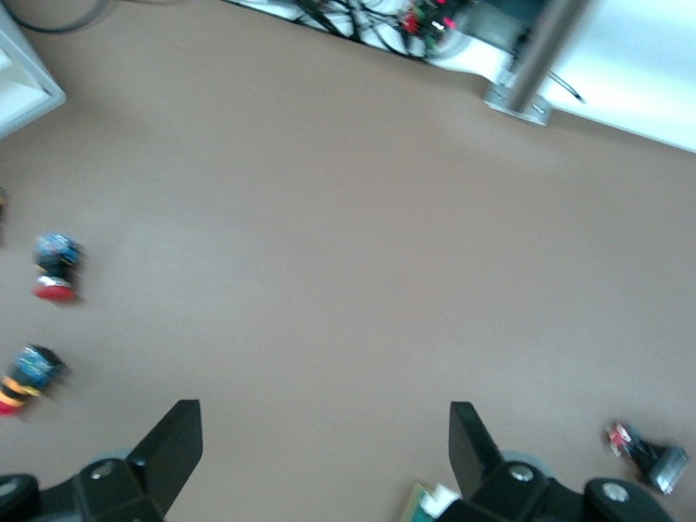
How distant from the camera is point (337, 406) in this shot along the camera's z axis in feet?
1.569

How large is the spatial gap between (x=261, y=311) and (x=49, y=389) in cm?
26.2

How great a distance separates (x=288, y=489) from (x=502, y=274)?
0.350 m

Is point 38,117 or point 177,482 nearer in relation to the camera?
point 177,482

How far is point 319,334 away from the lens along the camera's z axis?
501 mm

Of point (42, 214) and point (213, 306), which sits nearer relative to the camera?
point (213, 306)

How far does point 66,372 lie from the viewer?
0.494 metres

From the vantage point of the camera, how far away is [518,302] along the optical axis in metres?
0.507

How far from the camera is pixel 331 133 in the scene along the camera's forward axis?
576 millimetres

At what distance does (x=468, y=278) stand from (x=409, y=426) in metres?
0.187

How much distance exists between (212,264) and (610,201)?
1.689 ft

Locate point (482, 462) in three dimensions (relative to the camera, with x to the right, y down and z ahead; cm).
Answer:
(3.5, 5.3, 11.3)

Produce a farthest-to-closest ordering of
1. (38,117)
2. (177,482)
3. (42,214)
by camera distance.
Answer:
(38,117) → (42,214) → (177,482)

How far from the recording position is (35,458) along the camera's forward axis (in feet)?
1.538

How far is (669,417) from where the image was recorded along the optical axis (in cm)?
46.6

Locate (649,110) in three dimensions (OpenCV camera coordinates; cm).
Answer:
(41.2, -21.4, 57.6)

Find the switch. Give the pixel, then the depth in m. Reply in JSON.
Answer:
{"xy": [429, 501], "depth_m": 0.429}

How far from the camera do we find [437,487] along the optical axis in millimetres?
452
